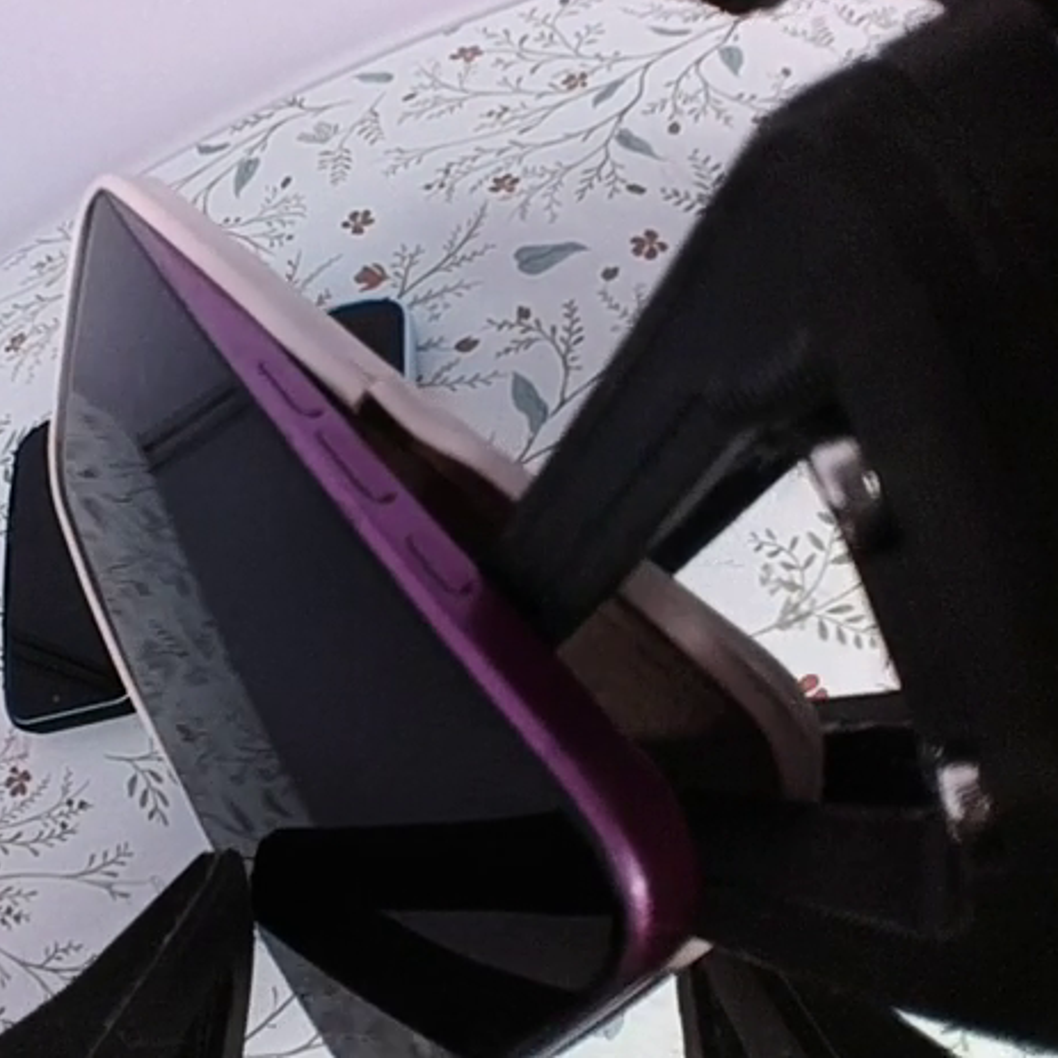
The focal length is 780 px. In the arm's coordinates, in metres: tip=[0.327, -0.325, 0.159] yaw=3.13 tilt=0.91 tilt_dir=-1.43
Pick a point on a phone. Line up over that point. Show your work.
Phone: pixel (307, 647)
Where the gripper would land: (464, 893)
Error right in the image: about -0.008 m
Error up in the image: about 0.025 m
Image right, in the arm's axes = (cos(yaw), sin(yaw)) = (cos(3.13), sin(3.13)) = (-1.000, 0.012)
Image up, in the arm's axes = (-sin(yaw), cos(yaw)) = (-0.012, -1.000)
Move = error right * image right + error up * image up = -0.008 * (-1.000, 0.012) + 0.025 * (-0.012, -1.000) = (0.008, -0.025) m
Goal = tip + move = (0.327, -0.325) + (0.008, -0.025) = (0.335, -0.350) m
Distance to move = sqrt(0.008^2 + (-0.025)^2) = 0.026 m
Lined up to begin with (within 0.02 m)? 0.026 >= 0.02, so no
